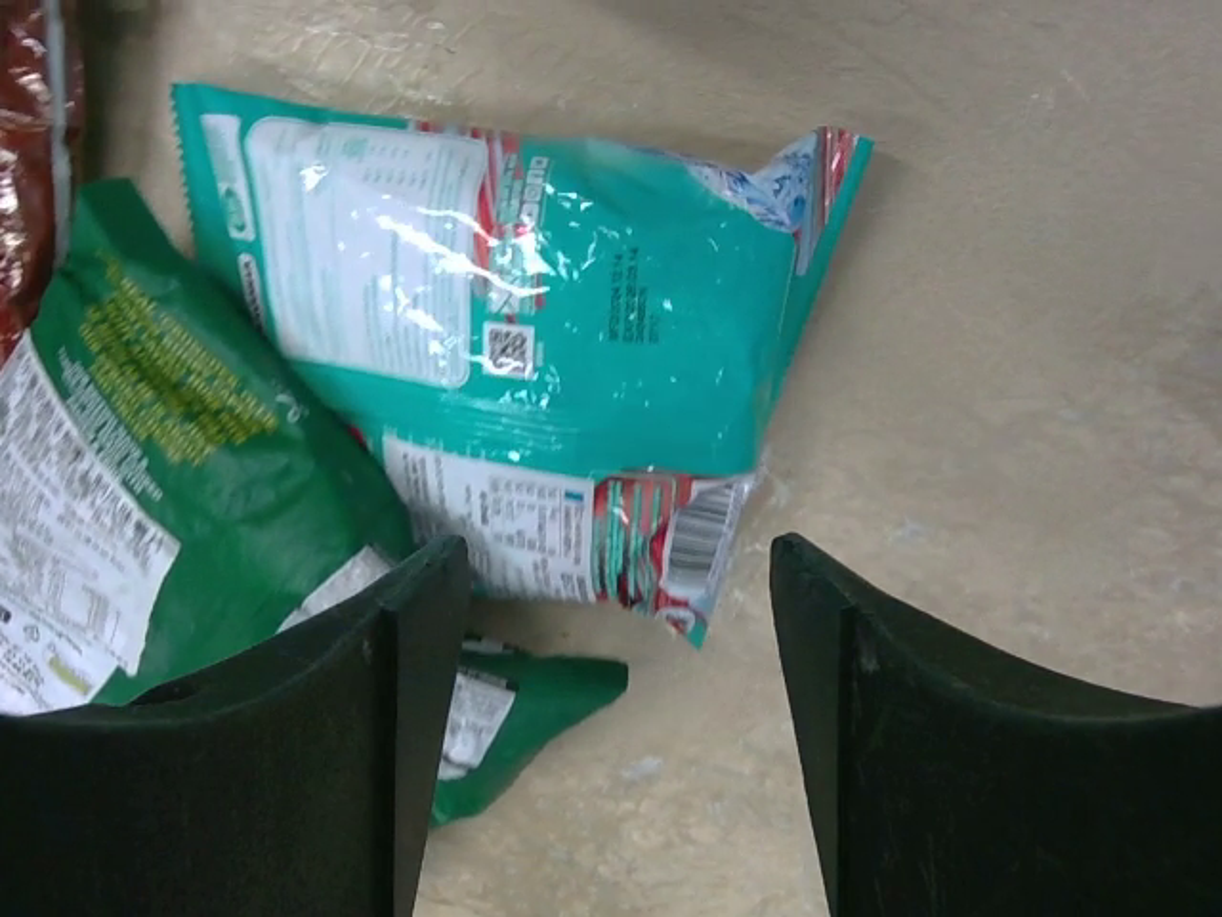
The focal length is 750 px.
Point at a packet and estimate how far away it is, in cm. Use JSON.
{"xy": [554, 325], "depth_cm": 16.9}
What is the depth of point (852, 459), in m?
0.209
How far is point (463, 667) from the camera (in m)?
0.183
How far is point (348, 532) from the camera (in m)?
0.180
